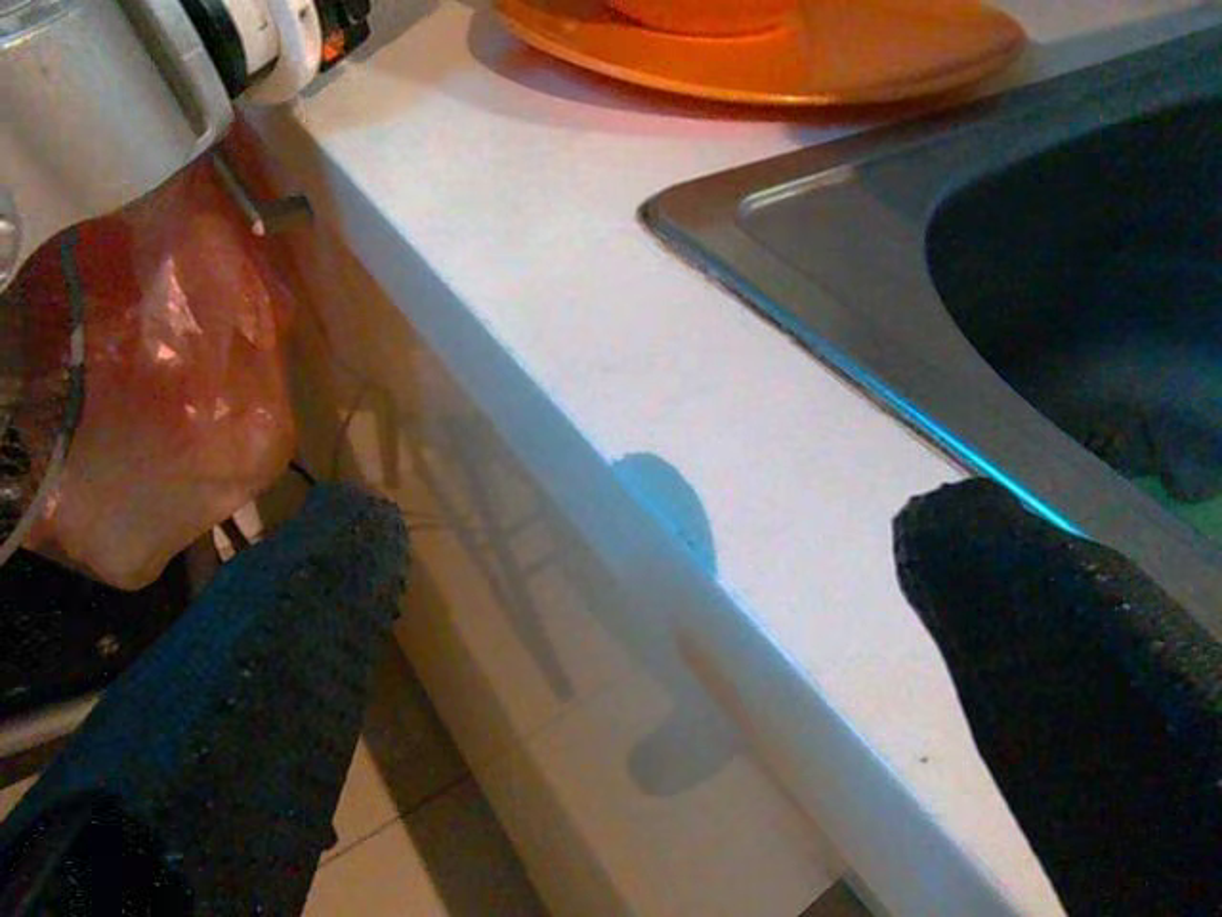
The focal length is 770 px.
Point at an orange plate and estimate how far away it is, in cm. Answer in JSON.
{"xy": [854, 52], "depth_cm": 32.7}
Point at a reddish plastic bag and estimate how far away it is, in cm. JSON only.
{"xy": [184, 430], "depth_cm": 42.6}
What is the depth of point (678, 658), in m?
0.185
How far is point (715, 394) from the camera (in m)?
0.189
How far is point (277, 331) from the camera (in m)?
0.451
